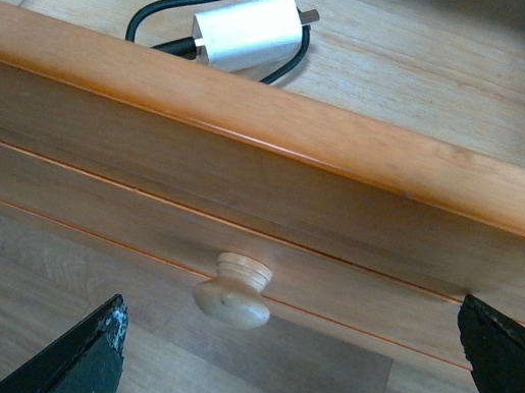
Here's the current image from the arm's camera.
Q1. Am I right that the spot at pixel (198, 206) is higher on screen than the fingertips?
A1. yes

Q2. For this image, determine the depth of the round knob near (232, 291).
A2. 0.105 m

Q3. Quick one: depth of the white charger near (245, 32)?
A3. 0.174 m

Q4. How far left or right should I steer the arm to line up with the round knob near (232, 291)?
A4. 0.013 m to the left

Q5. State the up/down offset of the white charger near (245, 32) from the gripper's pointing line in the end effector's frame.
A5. 0.050 m up

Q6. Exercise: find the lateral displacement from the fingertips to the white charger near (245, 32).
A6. 0.012 m to the left

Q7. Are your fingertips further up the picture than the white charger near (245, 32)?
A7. no

